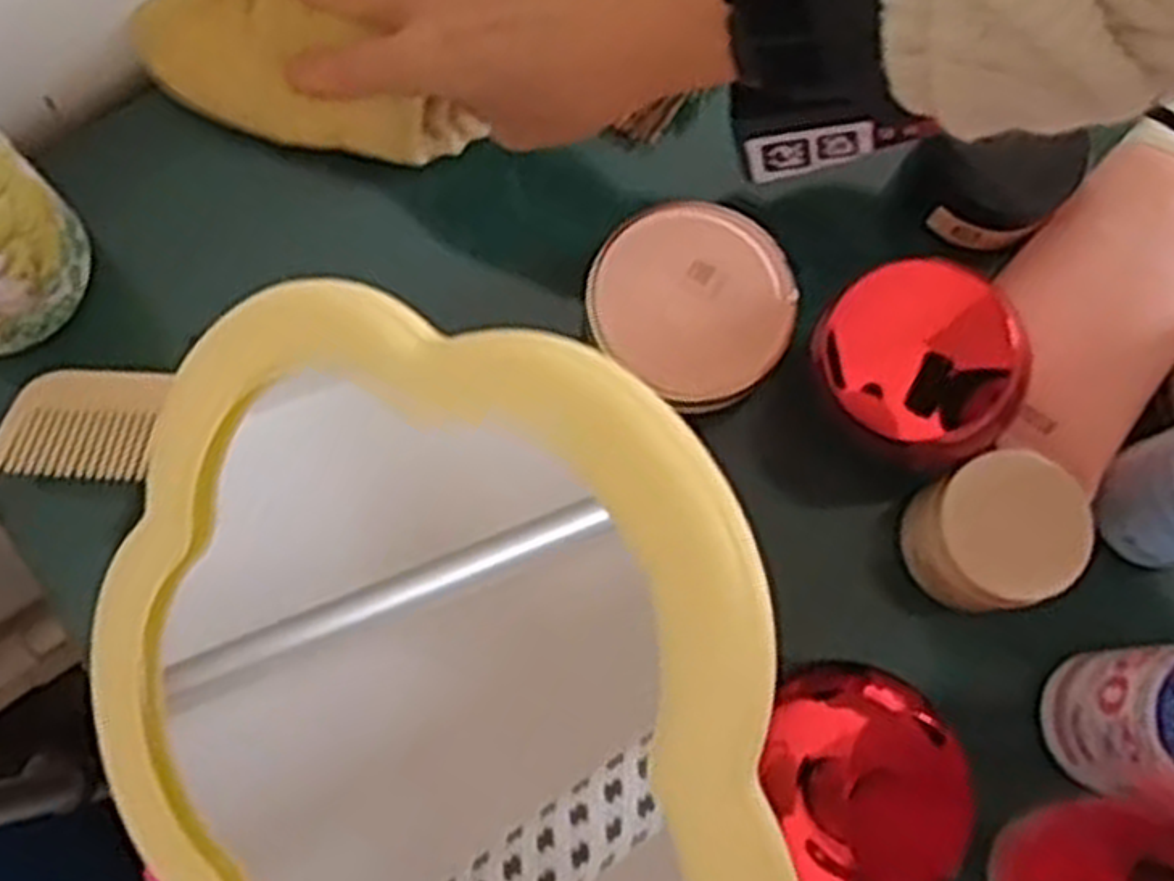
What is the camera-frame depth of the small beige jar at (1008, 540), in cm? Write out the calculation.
Opposite edges: (898, 532), (1096, 532)
Real size across the view ≈ 6.6 cm
Size in the image = 1096 - 898 = 198 px
Focal length ≈ 1250 px
Depth = focal length × real size / size in the image = 1250 × 6.6 / 198 = 41.7 cm
